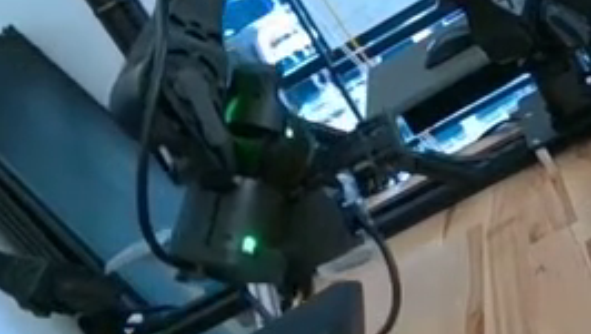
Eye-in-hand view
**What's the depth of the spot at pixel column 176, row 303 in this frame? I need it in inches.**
37.7

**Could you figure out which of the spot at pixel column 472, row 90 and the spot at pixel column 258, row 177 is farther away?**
spot at pixel column 472, row 90

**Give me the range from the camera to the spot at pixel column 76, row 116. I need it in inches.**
148.2

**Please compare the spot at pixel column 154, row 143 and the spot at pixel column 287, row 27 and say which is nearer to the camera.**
spot at pixel column 154, row 143

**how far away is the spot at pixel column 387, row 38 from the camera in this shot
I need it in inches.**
138.1

